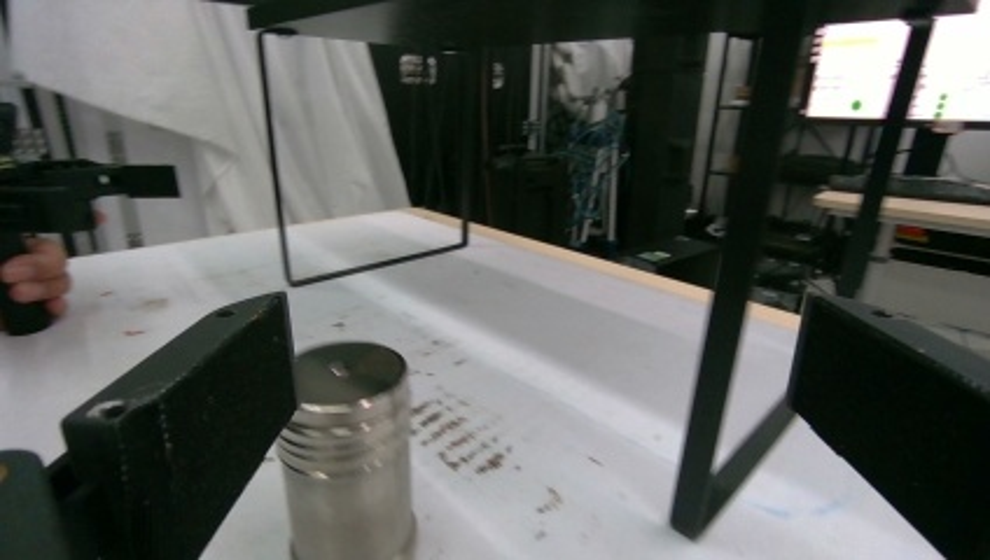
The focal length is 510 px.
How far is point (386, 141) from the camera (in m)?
2.004
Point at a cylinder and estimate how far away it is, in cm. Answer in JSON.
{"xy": [349, 451], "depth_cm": 14.0}
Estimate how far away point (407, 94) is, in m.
2.112
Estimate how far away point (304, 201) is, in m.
1.906
